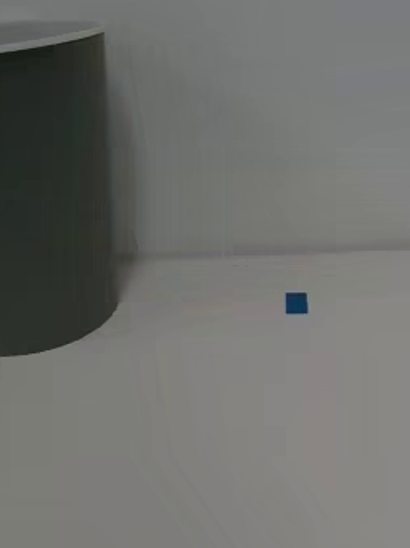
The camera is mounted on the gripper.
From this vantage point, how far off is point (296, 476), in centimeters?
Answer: It's roughly 37.4 centimeters from the lens.
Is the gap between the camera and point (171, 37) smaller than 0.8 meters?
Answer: yep
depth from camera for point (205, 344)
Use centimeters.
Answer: Point (205, 344) sits about 52.4 centimeters away.
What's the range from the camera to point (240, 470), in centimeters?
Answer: Approximately 38.5 centimeters.
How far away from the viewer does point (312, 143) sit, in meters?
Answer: Close to 0.613 meters.
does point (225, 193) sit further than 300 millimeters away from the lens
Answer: yep
